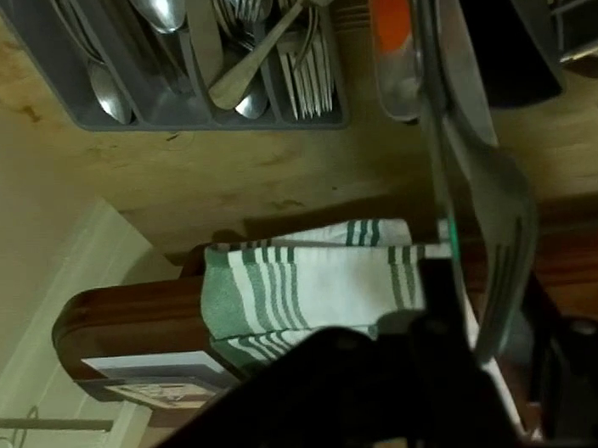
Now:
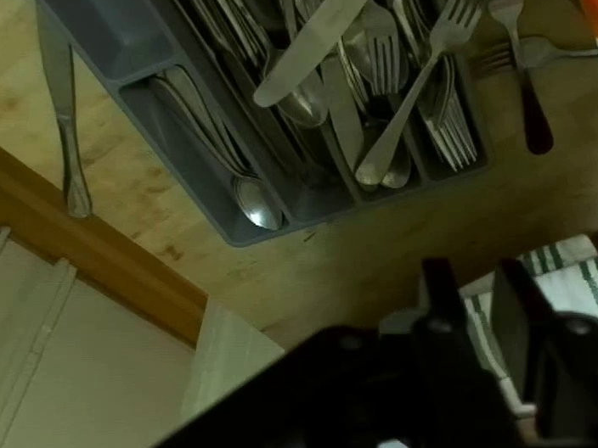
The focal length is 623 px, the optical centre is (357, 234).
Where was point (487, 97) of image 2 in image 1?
[361, 52]
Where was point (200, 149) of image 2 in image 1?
[57, 18]
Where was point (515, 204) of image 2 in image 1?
[379, 164]
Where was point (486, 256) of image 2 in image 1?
[345, 205]
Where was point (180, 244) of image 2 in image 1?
[38, 107]
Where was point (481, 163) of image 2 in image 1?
[335, 118]
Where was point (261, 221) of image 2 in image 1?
[111, 110]
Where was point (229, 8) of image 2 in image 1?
out of view
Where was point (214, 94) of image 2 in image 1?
out of view
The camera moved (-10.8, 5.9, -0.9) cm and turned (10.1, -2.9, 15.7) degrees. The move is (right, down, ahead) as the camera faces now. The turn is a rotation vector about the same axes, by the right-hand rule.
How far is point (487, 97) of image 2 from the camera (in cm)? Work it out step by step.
In image 1: (361, 52)
Lens distortion: small
With the camera's turn undone = (361, 52) rotated by (-10.1, 2.9, -15.7) degrees = (359, 166)
Disparity in x = 359 - 487 = -128 px
Pixels from centre = 359 - 357 = 2 px
Depth = (focal length × move right - pixels from centre × move ahead) / disparity = (623 × (-10.8) - 2 × (-0.9)) / (-128) = (-6728.4 - (-1.8)) / (-128) = -6726.6 / (-128) = 52.6 cm
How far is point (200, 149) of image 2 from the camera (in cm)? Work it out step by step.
In image 1: (57, 18)
Lens distortion: small
With the camera's turn undone = (57, 18) rotated by (-10.1, 2.9, -15.7) degrees = (74, 216)
Disparity in x = 74 - 200 = -126 px
Pixels from centre = 74 - 357 = -283 px
Depth = (focal length × move right - pixels from centre × move ahead) / disparity = (623 × (-10.8) - (-283) × (-0.9)) / (-126) = (-6728.4 - 254.7) / (-126) = -6983.1 / (-126) = 55.4 cm
